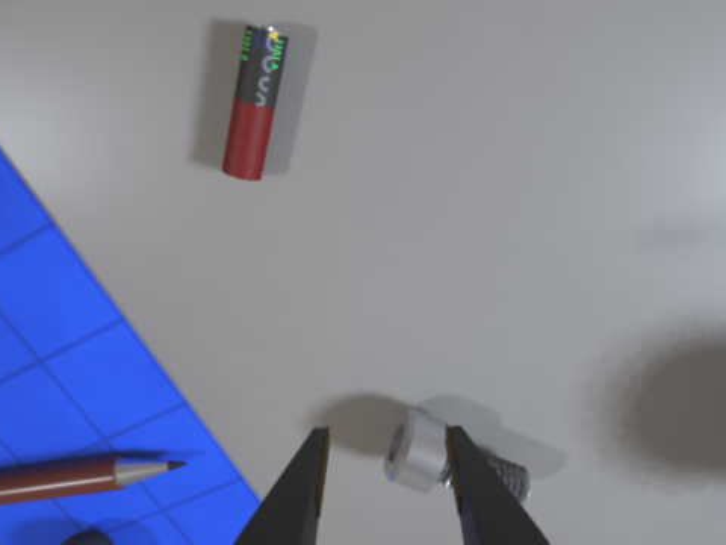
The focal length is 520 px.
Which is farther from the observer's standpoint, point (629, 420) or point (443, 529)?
point (443, 529)

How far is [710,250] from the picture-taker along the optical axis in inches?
7.71

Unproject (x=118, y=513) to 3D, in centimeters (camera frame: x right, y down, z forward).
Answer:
(-12.2, 12.0, 26.1)

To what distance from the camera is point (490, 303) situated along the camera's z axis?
0.21 meters

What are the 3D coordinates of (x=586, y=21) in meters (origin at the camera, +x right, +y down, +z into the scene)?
(0.075, -0.084, 0.172)

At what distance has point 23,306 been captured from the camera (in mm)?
223

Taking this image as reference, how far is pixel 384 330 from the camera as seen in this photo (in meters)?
0.22

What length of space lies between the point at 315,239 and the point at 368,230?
21 mm

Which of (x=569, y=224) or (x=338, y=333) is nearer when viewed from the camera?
(x=569, y=224)

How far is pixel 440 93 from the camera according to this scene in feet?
0.60

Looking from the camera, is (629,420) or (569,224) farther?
(629,420)

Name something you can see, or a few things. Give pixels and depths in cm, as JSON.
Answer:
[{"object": "battery", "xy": [254, 102], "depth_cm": 17.5}, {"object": "bolt", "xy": [431, 457], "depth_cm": 20.4}, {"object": "marker", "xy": [53, 482], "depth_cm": 23.8}]

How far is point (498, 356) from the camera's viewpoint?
0.716ft

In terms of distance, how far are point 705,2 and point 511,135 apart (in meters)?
0.07

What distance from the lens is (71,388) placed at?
23.6cm

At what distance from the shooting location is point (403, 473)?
0.671 ft

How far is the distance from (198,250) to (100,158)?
0.05m

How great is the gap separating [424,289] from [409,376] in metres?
0.04
